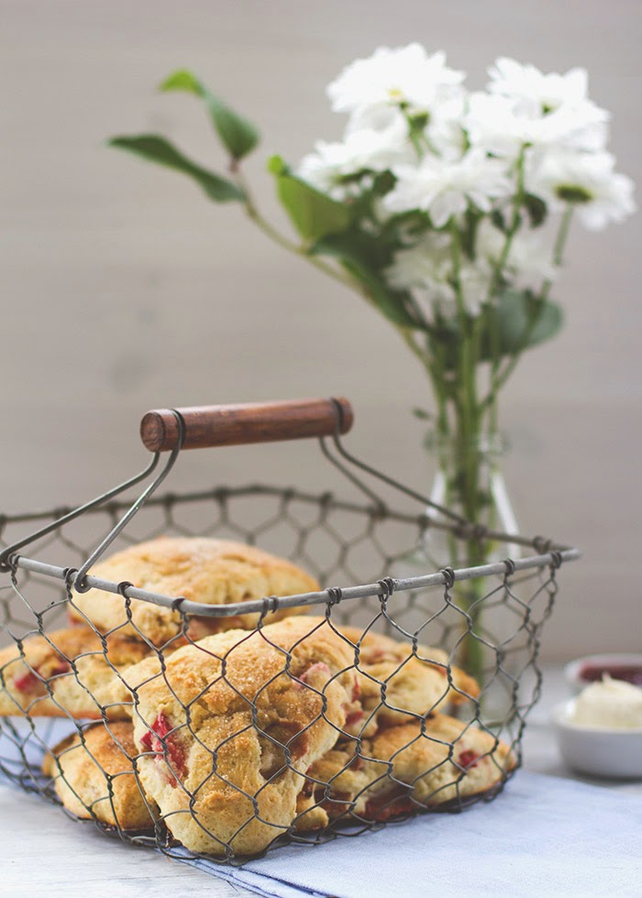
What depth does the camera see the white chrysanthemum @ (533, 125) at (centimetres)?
82.7
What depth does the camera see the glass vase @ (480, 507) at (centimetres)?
90.5
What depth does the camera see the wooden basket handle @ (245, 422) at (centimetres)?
76.9
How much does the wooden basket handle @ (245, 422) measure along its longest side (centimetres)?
9.5
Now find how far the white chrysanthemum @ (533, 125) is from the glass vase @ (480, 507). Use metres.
0.202
